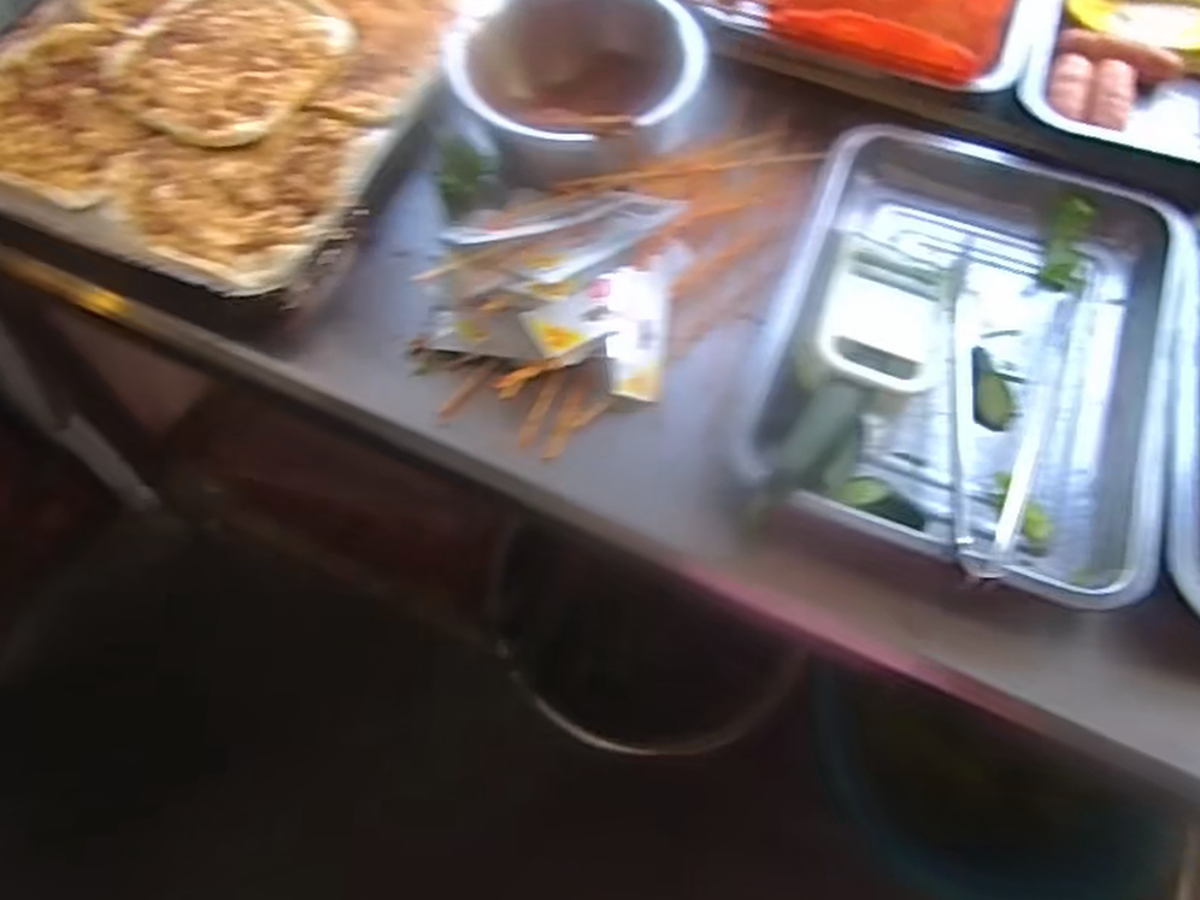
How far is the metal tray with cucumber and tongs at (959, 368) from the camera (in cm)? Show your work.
Opposite edges: (756, 340), (1167, 464)
Physical size ≈ 30.7 cm
Apparent size = √((1167 - 756)² + (464 - 340)²) = 429 px
Focal length ≈ 890 px
Distance = focal length · physical size / apparent size = 890 · 30.7 / 429 = 63.7 cm
